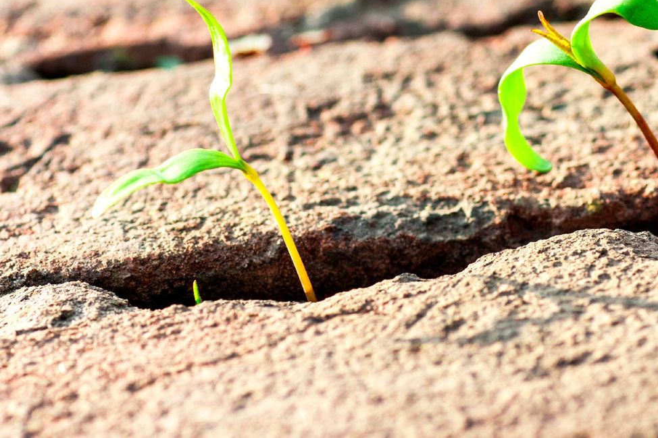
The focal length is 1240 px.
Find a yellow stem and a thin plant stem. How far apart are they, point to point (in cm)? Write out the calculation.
Yellow stem: at (283, 229), depth ≈ 22.4 cm
Thin plant stem: at (655, 149), depth ≈ 23.5 cm
Difference in the image plane ≈ 7.1 cm
Depth difference = 23.5 − 22.4 = 1.1 cm
Total distance = √(difference in the image plane² + depth difference²) = √(7.1² + 1.1²) = 7.2 cm
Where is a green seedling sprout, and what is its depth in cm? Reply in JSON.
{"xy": [207, 156], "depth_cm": 21.2}
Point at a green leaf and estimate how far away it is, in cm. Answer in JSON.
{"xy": [219, 75], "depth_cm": 22.0}
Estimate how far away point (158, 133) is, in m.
0.275
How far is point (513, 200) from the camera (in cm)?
24.5
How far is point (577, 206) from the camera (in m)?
0.244
